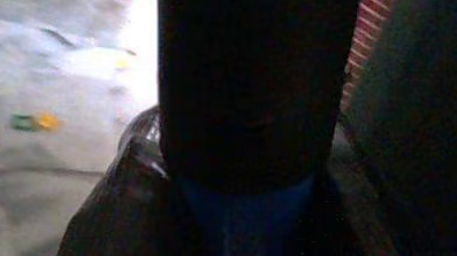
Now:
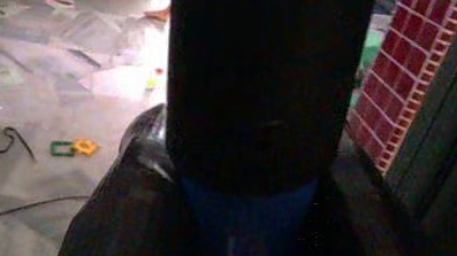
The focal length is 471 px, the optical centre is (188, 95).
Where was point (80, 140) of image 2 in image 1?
[42, 115]
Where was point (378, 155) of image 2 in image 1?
hidden
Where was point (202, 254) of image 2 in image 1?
on the gripper
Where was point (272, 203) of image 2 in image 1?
on the gripper
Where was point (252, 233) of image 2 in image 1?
on the gripper
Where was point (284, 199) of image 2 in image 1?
on the gripper
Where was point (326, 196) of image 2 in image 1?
on the gripper
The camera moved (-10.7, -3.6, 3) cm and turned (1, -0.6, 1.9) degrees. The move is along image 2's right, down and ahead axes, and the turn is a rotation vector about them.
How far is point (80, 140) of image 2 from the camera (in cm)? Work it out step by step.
In image 1: (42, 115)
Lens distortion: small
Without the rotation = (42, 115) rotated by (-1, 0.6, -1.9) degrees = (48, 128)
Parallax in x = 48 - 80 = -32 px
Pixels from centre = 48 - 188 = -140 px
Depth = (focal length * move right - pixels from centre * move ahead) / parallax = (471 * (-10.7) - (-140) * 3) / (-32) = (-5039.7 - (-420)) / (-32) = -4619.7 / (-32) = 144.4 cm
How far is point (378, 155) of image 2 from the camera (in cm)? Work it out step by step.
In image 1: hidden, so can't triangulate
Estimated depth ≈ 91.9 cm
